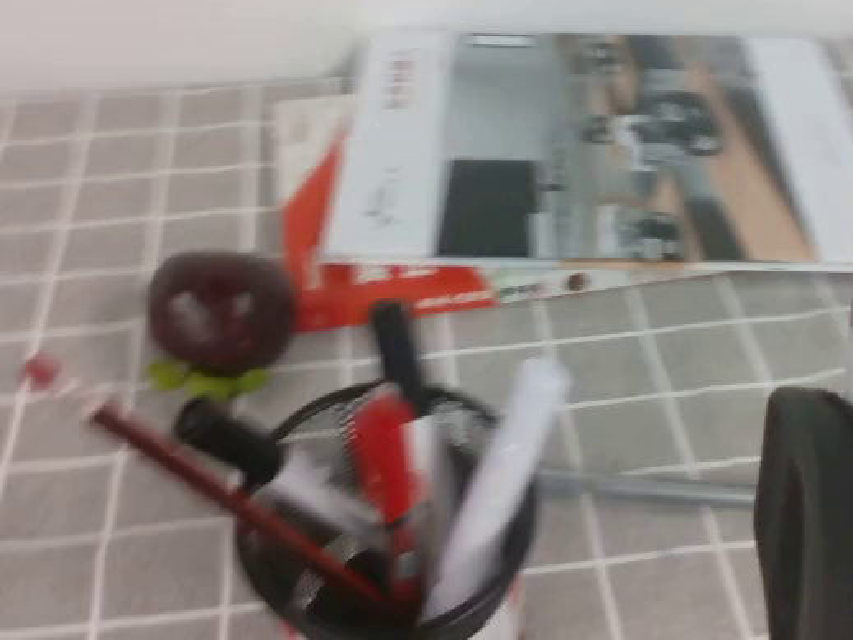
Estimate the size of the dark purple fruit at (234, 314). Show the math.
Physical size ≈ 6.1 cm
Edges: (148, 314), (295, 314)
Size in the image = 295 - 148 = 147 px
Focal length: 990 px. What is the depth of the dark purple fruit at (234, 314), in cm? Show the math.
Distance = focal length · physical size / size in the image = 990 · 6.1 / 147 = 41.1 cm
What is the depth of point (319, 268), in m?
0.49
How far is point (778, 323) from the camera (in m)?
0.49
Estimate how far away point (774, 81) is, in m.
0.60
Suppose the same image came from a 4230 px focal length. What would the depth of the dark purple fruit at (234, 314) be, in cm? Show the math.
Distance = focal length · physical size / size in the image = 4230 · 6.1 / 147 = 175.5 cm
